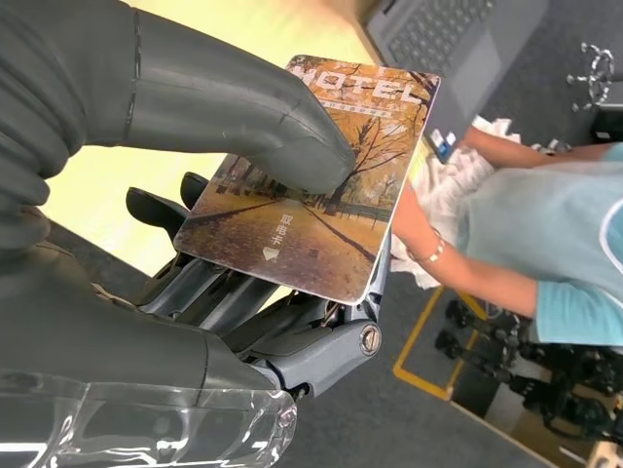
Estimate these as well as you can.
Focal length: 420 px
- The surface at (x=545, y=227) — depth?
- I'd estimate 77 centimetres.
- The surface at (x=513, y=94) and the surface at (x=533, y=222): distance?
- Looks like 167 centimetres.
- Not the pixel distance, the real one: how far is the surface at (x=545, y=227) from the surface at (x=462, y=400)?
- Around 210 centimetres, point to point.
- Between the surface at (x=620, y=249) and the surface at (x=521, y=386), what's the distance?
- roughly 161 centimetres
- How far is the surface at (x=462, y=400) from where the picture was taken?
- Estimated at 253 centimetres.
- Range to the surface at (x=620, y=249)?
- The surface at (x=620, y=249) sits about 68 centimetres away.
